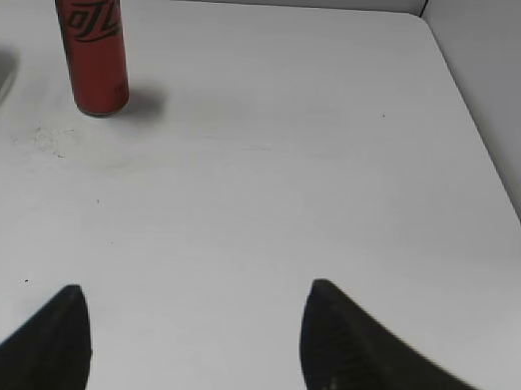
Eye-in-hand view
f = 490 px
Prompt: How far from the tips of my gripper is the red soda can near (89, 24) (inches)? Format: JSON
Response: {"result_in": 13.6}

